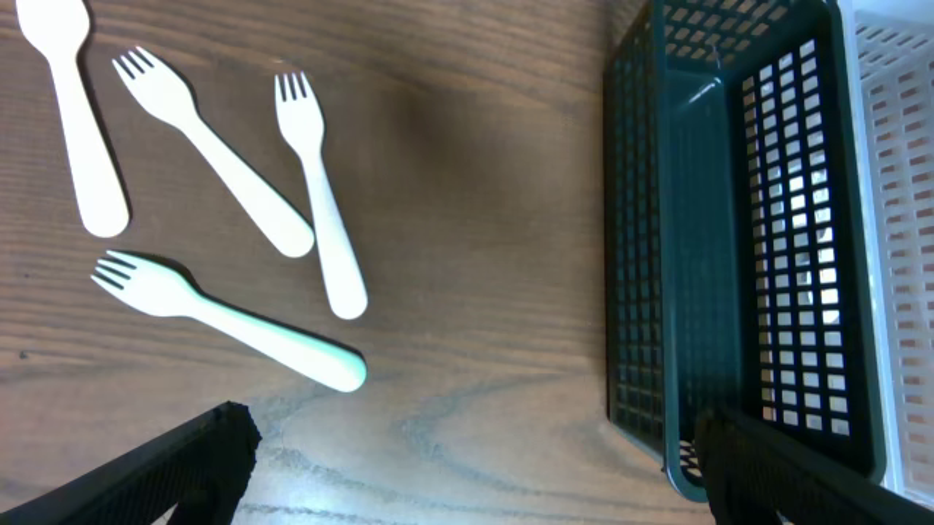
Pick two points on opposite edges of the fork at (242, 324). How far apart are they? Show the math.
Real size ≈ 15.7 cm
Endpoints: (96, 266), (365, 373)
Size in the image = √((365 − 96)² + (373 − 266)²) = 289 px
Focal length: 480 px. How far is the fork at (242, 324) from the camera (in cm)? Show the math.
Depth = focal length × real size / size in the image = 480 × 15.7 / 289 = 26.1 cm
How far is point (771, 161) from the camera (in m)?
0.319
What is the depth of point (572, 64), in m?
0.341
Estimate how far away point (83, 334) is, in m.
0.251
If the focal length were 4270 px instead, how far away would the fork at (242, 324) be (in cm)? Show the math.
Depth = focal length × real size / size in the image = 4270 × 15.7 / 289 = 232.0 cm
